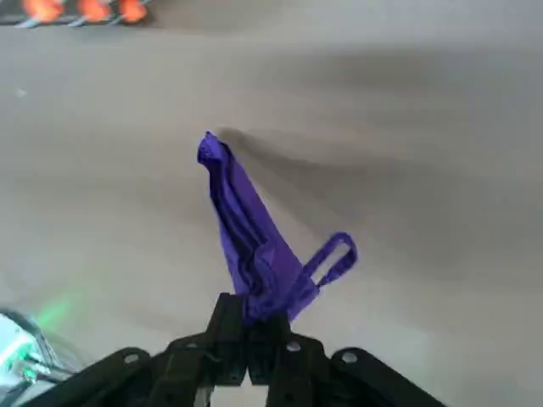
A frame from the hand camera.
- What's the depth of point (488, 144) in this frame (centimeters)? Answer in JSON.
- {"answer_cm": 30.7}
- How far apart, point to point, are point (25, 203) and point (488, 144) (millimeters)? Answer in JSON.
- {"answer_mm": 674}
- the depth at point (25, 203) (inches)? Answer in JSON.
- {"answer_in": 21.8}
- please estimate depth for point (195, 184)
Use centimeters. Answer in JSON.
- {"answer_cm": 42.8}
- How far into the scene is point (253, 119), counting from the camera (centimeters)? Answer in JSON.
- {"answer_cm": 36.3}
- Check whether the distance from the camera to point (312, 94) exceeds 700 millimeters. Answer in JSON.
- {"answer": false}
